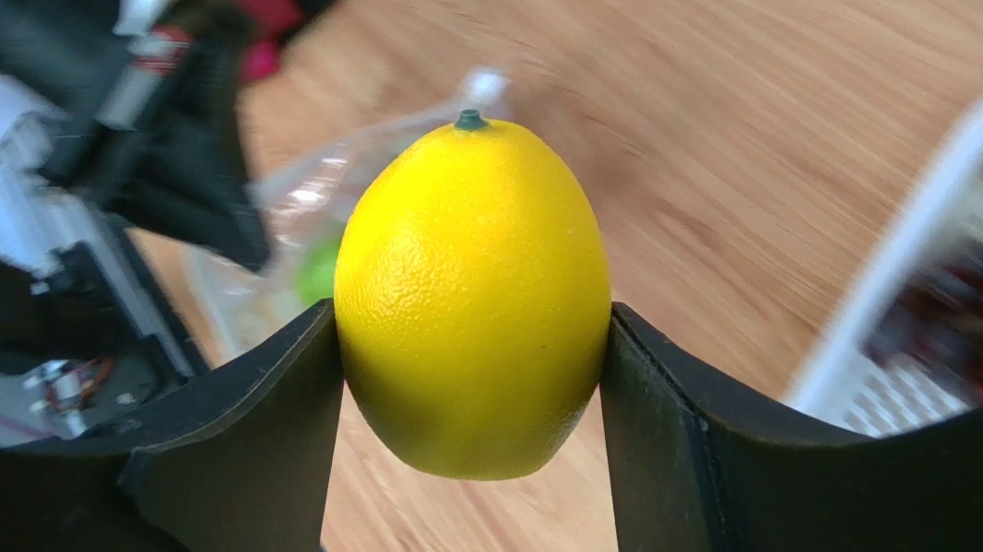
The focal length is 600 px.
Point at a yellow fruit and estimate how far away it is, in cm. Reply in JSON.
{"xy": [473, 284], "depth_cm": 11.0}
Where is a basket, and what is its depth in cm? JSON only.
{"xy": [879, 402], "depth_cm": 33.6}
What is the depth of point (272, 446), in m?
0.094
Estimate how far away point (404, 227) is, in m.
0.114
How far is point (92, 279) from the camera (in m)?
0.601
